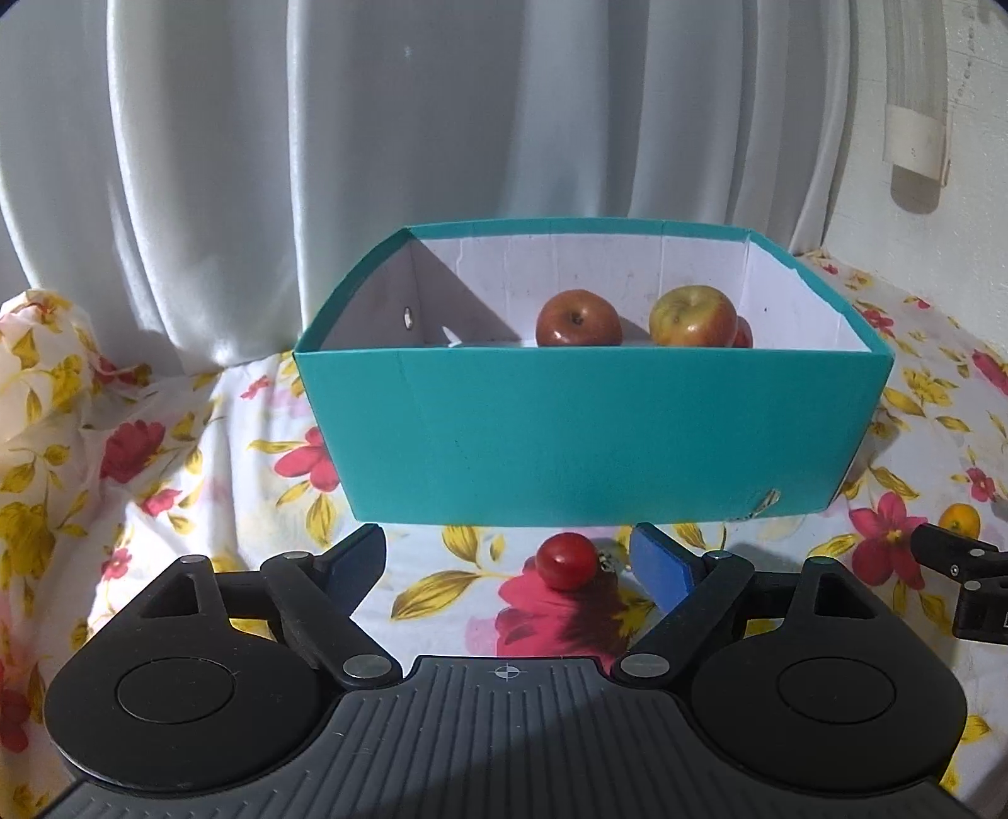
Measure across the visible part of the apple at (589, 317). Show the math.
Physical size ~ 5.9 cm
Opposite edges: (538, 318), (618, 317)
Apparent size = sqrt((618 - 538)**2 + (318 - 317)**2) = 80 px
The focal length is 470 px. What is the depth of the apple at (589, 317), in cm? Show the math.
Depth = focal length * physical size / apparent size = 470 * 5.9 / 80 = 34.7 cm
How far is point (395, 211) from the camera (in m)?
0.393
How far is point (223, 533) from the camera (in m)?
0.243
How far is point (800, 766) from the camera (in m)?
0.036
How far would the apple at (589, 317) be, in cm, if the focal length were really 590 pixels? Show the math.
Depth = focal length * physical size / apparent size = 590 * 5.9 / 80 = 43.5 cm
